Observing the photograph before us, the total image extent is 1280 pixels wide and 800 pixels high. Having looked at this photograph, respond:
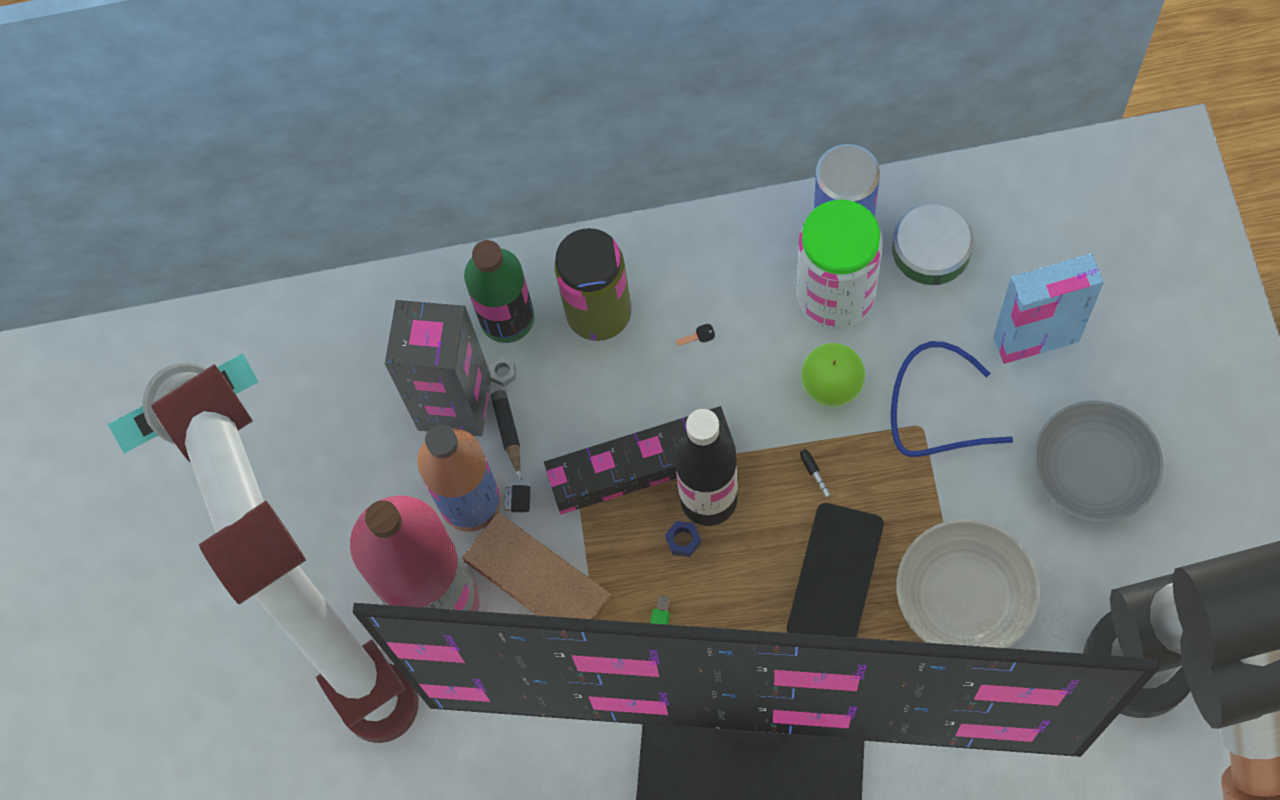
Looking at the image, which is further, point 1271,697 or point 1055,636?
point 1055,636

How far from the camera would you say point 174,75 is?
202.4cm

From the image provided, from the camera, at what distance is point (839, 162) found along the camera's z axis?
2.011 meters

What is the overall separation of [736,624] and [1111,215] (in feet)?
1.994

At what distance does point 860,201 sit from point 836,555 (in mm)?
364

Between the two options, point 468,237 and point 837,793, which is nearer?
point 837,793

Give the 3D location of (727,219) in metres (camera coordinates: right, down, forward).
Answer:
(0.096, -0.198, 2.131)

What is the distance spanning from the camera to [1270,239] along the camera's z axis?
2771 mm

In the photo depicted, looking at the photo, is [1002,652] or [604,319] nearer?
[1002,652]

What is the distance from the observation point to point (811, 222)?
1955 mm

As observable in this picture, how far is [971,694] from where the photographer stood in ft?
5.162

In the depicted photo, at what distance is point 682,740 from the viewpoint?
1.926 m

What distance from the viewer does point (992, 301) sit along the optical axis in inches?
81.85

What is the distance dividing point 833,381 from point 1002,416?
0.187 metres

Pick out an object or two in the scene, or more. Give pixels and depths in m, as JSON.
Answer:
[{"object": "box", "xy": [619, 465], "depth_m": 1.997}]

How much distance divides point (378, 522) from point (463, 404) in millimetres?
286

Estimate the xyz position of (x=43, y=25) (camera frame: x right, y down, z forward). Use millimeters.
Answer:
(-582, -365, 1900)

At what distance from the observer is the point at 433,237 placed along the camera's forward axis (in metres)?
2.480
